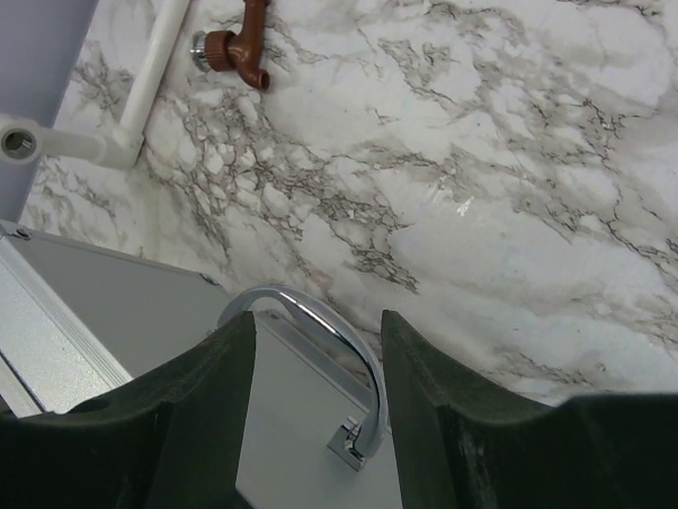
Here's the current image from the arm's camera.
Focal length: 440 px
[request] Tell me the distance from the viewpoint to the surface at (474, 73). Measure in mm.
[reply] 349 mm
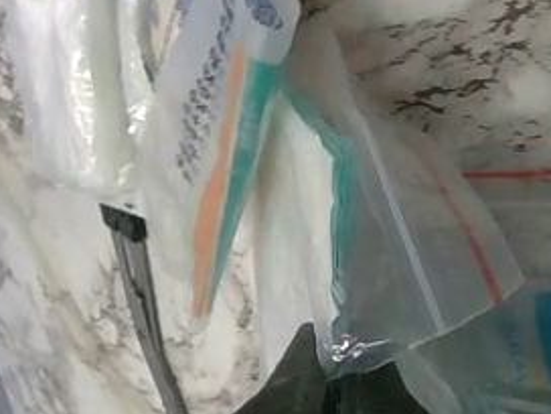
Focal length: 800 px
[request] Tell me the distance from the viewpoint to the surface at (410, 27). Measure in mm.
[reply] 152 mm
